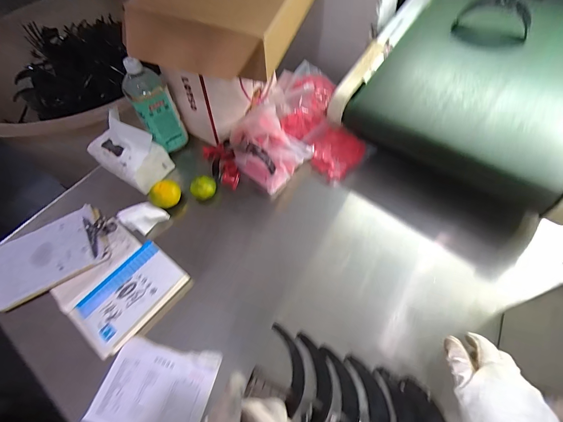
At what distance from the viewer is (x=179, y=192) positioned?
2.157 ft

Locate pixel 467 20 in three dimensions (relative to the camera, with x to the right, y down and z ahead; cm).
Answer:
(40.2, -41.4, 65.8)

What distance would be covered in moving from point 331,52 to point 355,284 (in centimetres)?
75.3

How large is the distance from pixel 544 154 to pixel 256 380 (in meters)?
0.607

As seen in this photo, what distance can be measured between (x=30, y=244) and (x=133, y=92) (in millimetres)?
372

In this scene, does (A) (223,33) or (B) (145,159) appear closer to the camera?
(A) (223,33)

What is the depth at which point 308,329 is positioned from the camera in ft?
1.692

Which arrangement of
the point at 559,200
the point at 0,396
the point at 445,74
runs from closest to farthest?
1. the point at 559,200
2. the point at 445,74
3. the point at 0,396

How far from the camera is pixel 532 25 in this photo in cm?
62.0

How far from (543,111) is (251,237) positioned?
602mm

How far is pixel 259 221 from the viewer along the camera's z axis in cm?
65.2

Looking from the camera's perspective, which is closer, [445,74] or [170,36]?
[170,36]

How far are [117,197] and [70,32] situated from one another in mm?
873

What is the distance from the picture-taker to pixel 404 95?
63.2 centimetres

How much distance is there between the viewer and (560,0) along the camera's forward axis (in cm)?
61.5

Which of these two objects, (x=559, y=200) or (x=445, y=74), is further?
(x=445, y=74)

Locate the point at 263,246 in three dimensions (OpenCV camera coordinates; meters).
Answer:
(-0.036, 0.074, 0.629)

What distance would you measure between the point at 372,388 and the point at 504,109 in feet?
1.803

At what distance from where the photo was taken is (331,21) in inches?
35.71

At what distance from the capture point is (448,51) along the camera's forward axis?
25.51 inches

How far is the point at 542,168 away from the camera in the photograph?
20.43 inches

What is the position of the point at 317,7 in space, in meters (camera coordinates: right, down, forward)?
(0.106, -0.596, 0.887)

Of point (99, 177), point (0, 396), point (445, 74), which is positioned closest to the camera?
point (445, 74)
